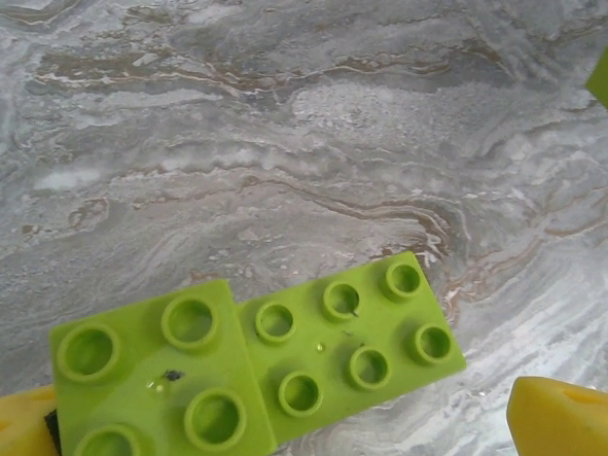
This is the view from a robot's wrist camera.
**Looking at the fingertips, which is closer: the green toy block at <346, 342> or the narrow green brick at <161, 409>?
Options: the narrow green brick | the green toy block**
the green toy block

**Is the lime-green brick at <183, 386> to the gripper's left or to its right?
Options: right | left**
left

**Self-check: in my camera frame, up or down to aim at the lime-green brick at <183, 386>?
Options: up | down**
up

